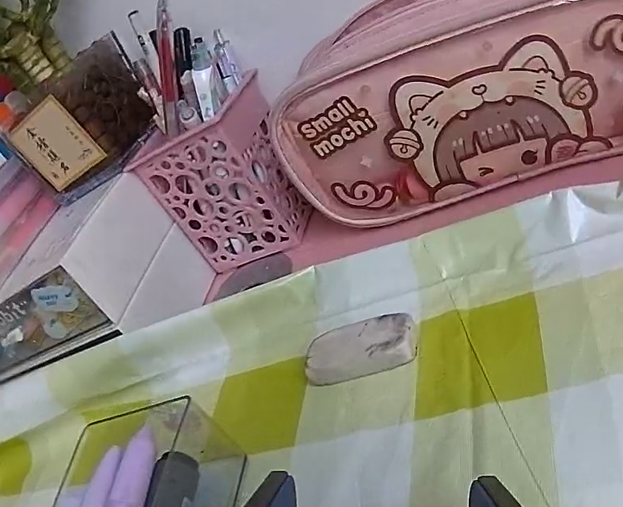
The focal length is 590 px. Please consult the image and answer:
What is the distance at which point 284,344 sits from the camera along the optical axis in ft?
0.978

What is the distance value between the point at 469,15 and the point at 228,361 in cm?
20.8

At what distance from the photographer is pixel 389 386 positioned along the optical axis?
238mm

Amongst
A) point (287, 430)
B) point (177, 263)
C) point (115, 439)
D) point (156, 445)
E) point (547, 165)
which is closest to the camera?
point (156, 445)

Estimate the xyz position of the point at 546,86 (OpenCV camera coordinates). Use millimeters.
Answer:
(106, -81, 257)

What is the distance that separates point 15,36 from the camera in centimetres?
33.1

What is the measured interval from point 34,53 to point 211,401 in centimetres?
24.0

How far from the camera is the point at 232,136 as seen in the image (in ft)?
1.101

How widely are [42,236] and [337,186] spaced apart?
19.2cm

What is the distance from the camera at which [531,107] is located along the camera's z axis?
0.264m

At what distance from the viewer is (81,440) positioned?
336 mm

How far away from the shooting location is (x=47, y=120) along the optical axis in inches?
13.22

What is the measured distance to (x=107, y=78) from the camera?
35.7 centimetres

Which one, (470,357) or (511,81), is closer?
(470,357)

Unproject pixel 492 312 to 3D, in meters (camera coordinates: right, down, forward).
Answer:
(0.075, 0.023, 0.239)

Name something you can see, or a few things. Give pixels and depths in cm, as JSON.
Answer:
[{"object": "dark pen", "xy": [176, 491], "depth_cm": 20.7}, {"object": "white eraser", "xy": [362, 348], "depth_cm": 25.2}]

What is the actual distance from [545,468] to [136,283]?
24.2 centimetres

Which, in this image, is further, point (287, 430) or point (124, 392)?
point (124, 392)
